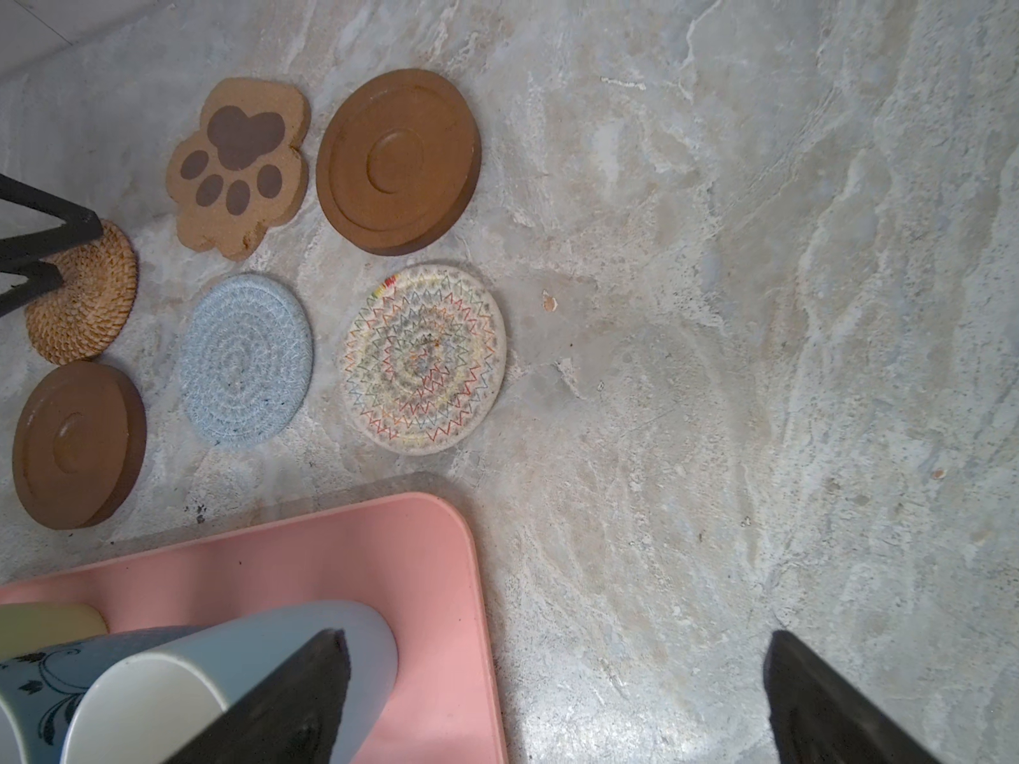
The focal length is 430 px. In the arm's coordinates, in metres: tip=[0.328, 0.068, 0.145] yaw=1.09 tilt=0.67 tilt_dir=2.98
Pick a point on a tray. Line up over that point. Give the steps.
Tray: at (383, 552)
Where the gripper would land: (604, 558)
Gap right in the image ≈ -0.126 m
Gap up in the image ≈ 0.001 m
Image right, in the arm's axes = (cos(yaw), sin(yaw)) = (cos(1.09), sin(1.09)) = (0.462, 0.887)
Image up, in the arm's axes = (-sin(yaw), cos(yaw)) = (-0.887, 0.462)
Move = gap right × image right + gap up × image up = -0.126 × (0.462, 0.887) + 0.001 × (-0.887, 0.462) = (-0.059, -0.111) m
Target = tip + move = (0.328, 0.068) + (-0.059, -0.111) = (0.269, -0.043) m
Distance to move = √((-0.059)² + (-0.111)²) = 0.126 m
Lined up to begin with (within 0.02 m)? 0.126 ≥ 0.02, so no
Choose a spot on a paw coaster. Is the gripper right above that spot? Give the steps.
Paw coaster: at (238, 170)
Where the gripper would land: (604, 558)
Gap right in the image ≈ -0.245 m
Gap up in the image ≈ 0.241 m
Image right, in the arm's axes = (cos(yaw), sin(yaw)) = (cos(1.09), sin(1.09)) = (0.462, 0.887)
Image up, in the arm's axes = (-sin(yaw), cos(yaw)) = (-0.887, 0.462)
Move = gap right × image right + gap up × image up = -0.245 × (0.462, 0.887) + 0.241 × (-0.887, 0.462) = (-0.327, -0.106) m
Target = tip + move = (0.328, 0.068) + (-0.327, -0.106) = (0.001, -0.038) m
Distance to move = √((-0.327)² + (-0.106)²) = 0.344 m
Lined up (within 0.02 m)? 0.344 ≥ 0.02, so no
